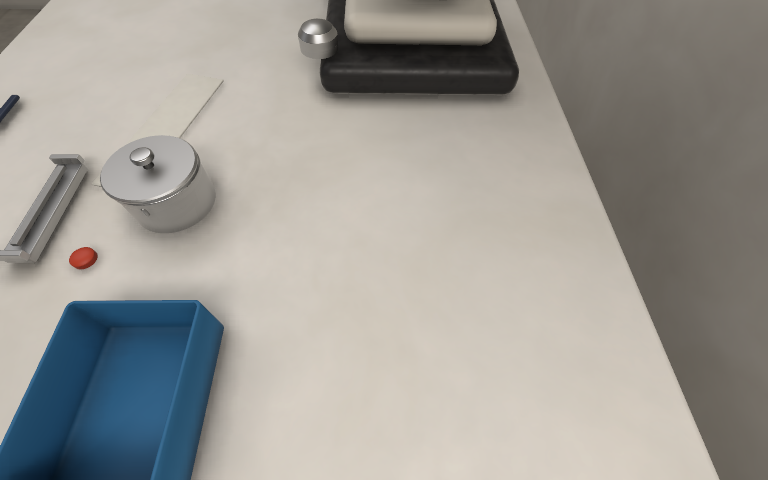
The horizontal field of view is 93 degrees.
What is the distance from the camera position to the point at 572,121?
5.672ft

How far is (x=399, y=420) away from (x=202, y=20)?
1192 millimetres

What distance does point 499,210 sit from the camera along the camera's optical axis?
727mm

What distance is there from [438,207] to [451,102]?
33.0 cm

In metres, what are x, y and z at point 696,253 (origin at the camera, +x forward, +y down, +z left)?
(1.069, 0.039, -0.911)

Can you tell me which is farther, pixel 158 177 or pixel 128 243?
pixel 128 243

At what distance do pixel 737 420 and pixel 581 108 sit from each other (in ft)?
4.181

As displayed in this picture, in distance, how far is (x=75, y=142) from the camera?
0.797 meters

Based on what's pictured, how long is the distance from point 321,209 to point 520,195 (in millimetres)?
404

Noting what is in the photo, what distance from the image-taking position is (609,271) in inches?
25.99

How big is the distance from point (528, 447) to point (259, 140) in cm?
76.2

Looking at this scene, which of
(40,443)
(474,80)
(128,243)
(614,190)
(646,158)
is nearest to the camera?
(40,443)

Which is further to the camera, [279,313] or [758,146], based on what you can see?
[758,146]

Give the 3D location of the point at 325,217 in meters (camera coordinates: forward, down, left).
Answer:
(0.707, -0.043, 0.113)

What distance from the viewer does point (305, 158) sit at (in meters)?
0.789

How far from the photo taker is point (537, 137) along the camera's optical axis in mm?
843

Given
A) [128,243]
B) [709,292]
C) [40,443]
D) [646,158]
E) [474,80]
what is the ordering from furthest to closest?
[646,158] → [709,292] → [474,80] → [128,243] → [40,443]

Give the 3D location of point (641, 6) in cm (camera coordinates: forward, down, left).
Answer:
(128.5, -81.9, -90.3)

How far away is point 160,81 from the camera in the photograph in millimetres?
917

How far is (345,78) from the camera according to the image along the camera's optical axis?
855mm

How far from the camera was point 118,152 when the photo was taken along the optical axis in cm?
65.0

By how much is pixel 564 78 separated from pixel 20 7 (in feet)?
11.710
